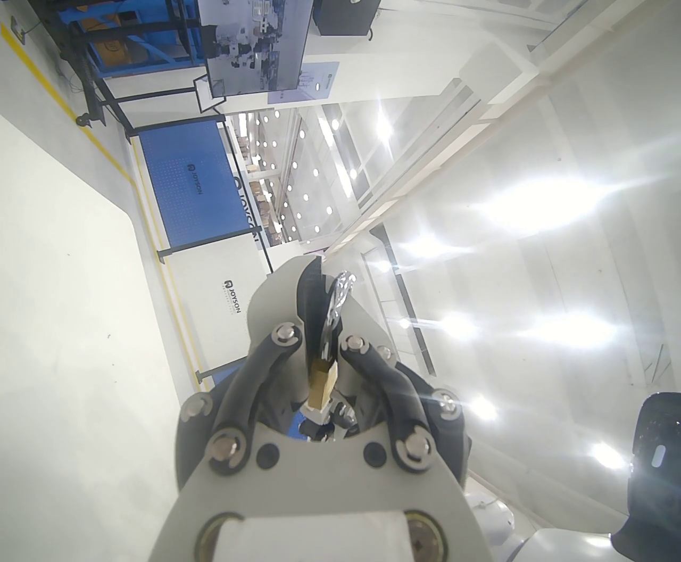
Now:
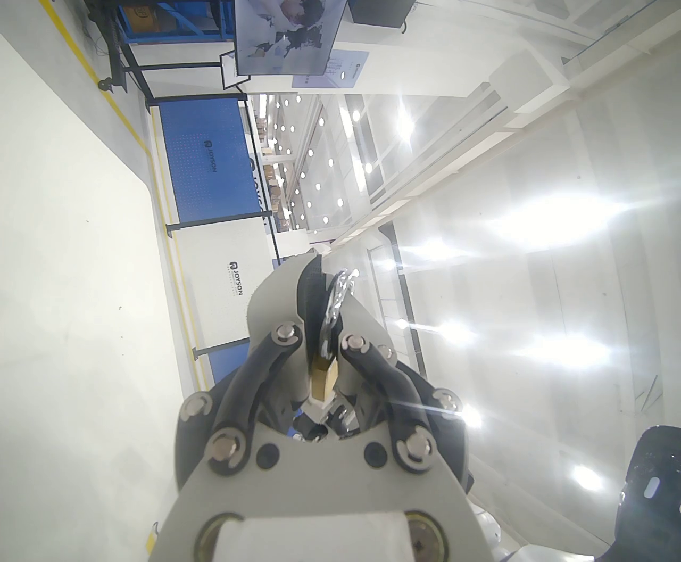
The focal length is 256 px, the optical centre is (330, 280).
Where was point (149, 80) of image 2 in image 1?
[127, 111]
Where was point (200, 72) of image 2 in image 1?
[176, 99]
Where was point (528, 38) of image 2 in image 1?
[493, 30]
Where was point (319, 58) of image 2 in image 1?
[290, 72]
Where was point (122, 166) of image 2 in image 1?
[101, 199]
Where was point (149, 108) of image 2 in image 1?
[129, 139]
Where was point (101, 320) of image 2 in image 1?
[91, 349]
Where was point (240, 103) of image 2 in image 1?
[219, 124]
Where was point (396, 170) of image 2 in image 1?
[380, 172]
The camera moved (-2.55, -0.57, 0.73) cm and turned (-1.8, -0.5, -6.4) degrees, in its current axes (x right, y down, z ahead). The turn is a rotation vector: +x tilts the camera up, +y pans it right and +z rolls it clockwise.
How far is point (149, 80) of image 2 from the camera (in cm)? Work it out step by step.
Same point in image 1: (127, 111)
Lens distortion: too large to triangulate
Depth ≈ 250.8 cm
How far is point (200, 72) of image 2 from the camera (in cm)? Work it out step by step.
Same point in image 1: (176, 99)
Lens distortion: too large to triangulate
Depth ≈ 263.8 cm
